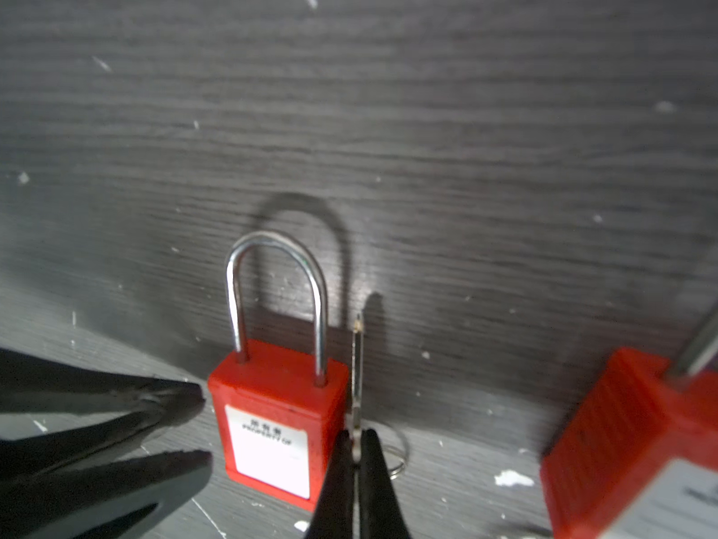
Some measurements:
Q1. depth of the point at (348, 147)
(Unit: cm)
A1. 7.1

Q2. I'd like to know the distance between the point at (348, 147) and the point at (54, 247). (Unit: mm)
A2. 127

